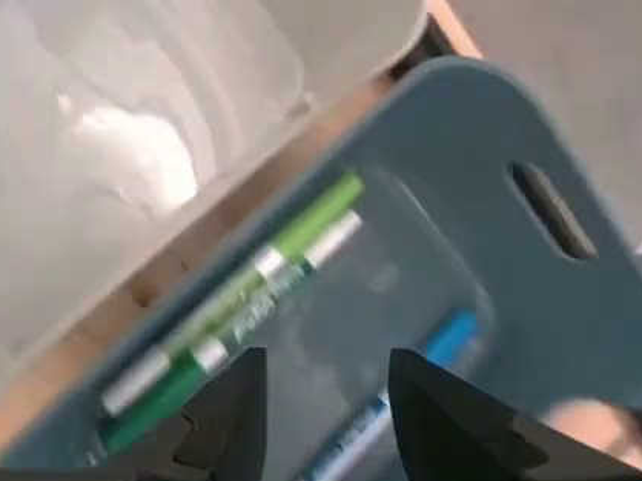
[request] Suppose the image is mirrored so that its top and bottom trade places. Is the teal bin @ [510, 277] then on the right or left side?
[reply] Right
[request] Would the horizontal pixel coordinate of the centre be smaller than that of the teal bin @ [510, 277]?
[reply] Yes
